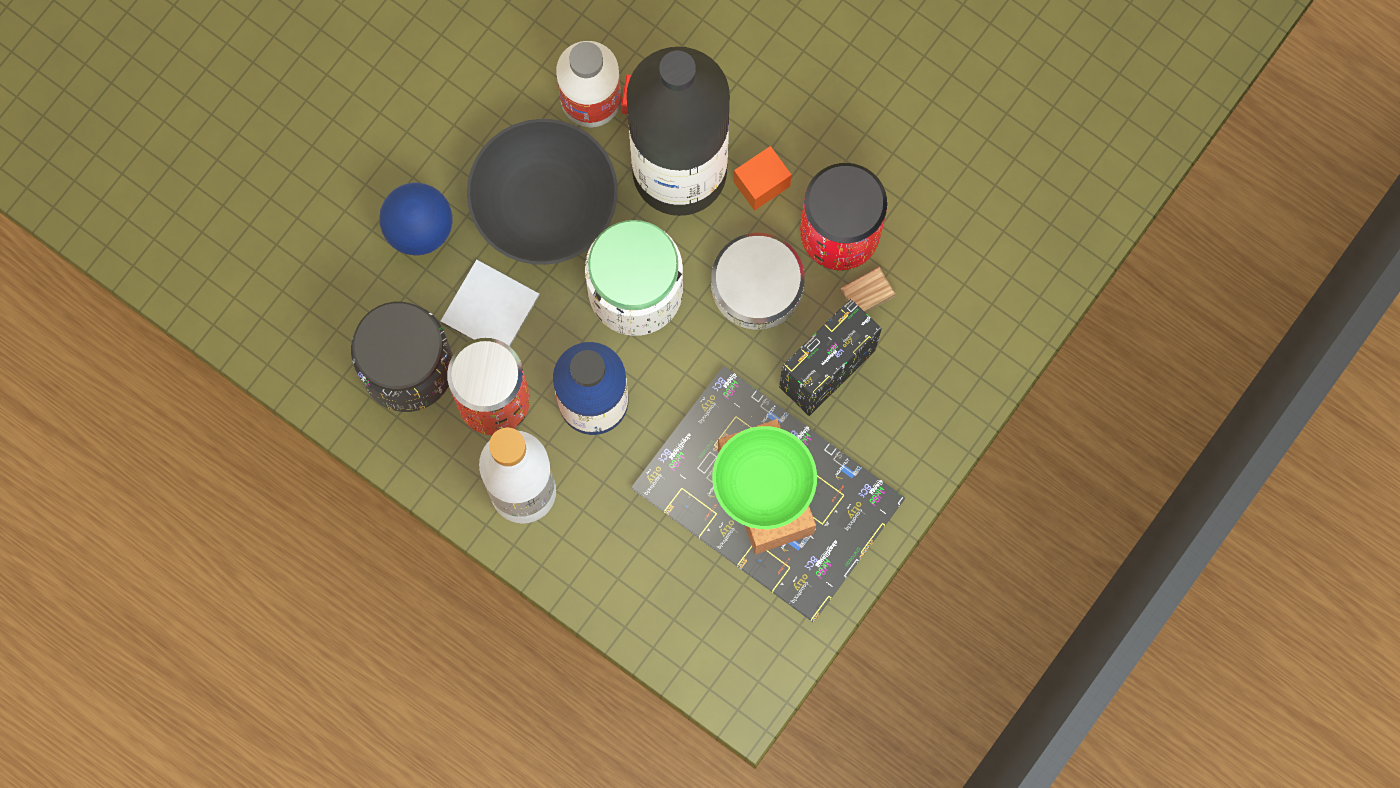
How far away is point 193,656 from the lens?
11.206 feet

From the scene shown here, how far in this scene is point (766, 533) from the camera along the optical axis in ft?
8.56

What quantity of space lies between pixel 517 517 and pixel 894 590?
2.905 ft

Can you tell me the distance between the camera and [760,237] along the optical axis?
269.3 centimetres

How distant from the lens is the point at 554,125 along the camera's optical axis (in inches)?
106.87

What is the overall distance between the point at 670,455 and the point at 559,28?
42.1 centimetres

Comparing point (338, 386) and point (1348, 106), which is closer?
point (338, 386)

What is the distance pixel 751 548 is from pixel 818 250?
276mm

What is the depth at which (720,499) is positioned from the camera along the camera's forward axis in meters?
2.58

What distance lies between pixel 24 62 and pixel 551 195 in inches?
20.09

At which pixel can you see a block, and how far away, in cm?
(869, 290), 270.2 cm

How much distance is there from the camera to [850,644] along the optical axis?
3419 mm

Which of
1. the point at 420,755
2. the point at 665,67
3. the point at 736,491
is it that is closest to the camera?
the point at 665,67

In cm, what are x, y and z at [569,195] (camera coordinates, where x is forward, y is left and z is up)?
(273.3, 12.1, 18.3)

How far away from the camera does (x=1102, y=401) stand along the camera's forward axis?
3.48 meters

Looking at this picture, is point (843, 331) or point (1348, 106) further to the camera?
point (1348, 106)

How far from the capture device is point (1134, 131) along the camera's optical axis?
2.75m

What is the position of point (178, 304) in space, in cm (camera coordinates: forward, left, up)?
(271.7, 47.9, 8.2)
